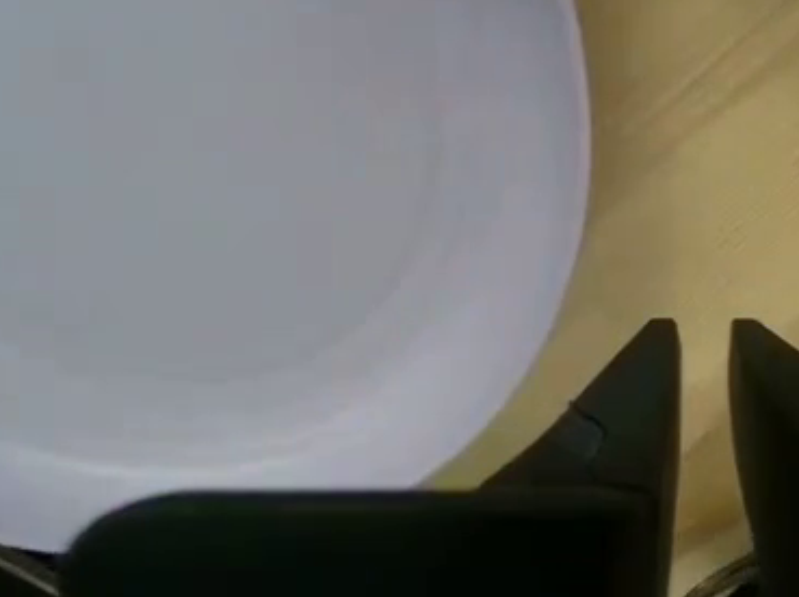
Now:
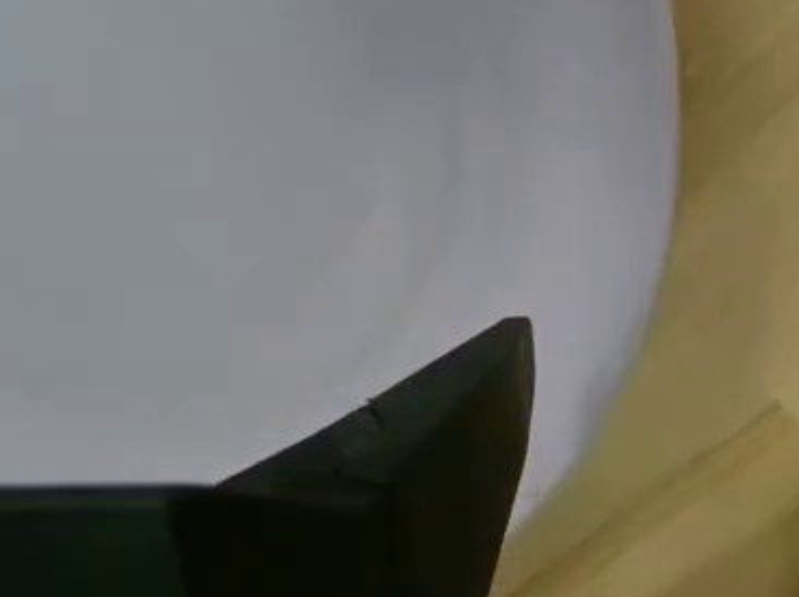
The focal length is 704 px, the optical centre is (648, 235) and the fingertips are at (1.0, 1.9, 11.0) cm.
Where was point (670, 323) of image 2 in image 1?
[585, 308]
